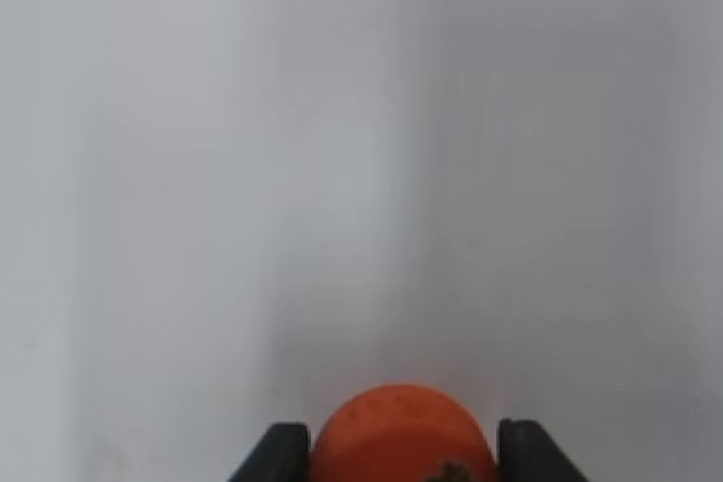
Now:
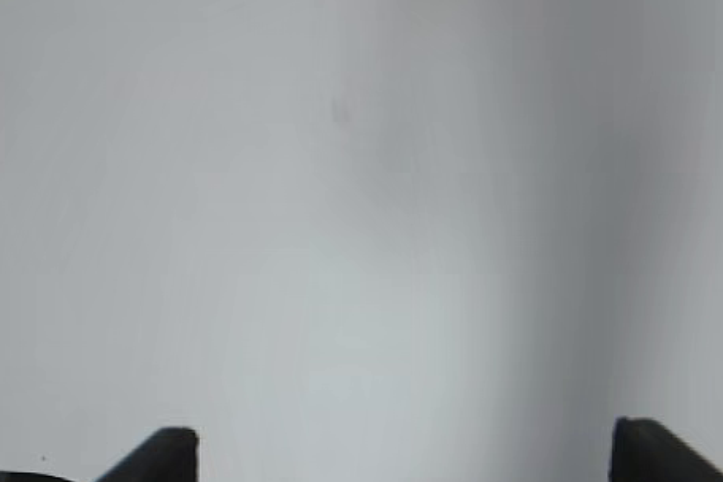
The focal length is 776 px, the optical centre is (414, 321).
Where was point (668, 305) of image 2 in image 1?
out of view
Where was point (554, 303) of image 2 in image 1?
out of view
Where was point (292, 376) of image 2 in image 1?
out of view
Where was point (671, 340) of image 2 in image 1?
out of view
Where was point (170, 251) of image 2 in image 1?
out of view
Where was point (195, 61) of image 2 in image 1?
out of view
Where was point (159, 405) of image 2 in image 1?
out of view
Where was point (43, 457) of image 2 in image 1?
out of view
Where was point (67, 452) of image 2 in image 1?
out of view
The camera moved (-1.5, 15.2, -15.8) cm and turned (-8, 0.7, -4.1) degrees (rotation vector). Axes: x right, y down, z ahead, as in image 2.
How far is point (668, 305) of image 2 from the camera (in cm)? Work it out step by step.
Match in image 1: out of view, so can't triangulate
Estimated depth: about 31.8 cm
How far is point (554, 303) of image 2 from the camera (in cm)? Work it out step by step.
Match in image 1: out of view, so can't triangulate
Estimated depth: about 32.0 cm
